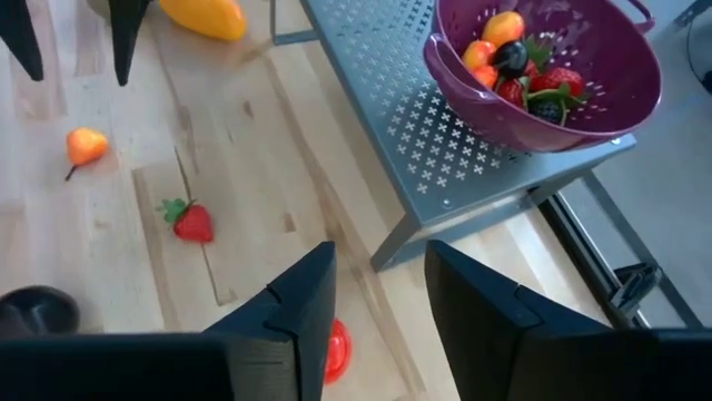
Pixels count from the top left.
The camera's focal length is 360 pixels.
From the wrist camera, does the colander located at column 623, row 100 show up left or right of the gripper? Right.
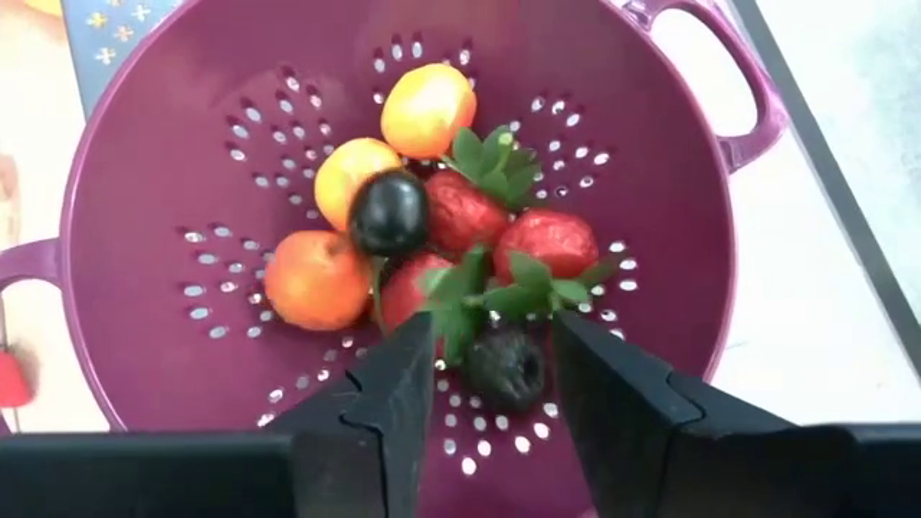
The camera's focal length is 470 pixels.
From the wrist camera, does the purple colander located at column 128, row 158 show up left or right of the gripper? Left.
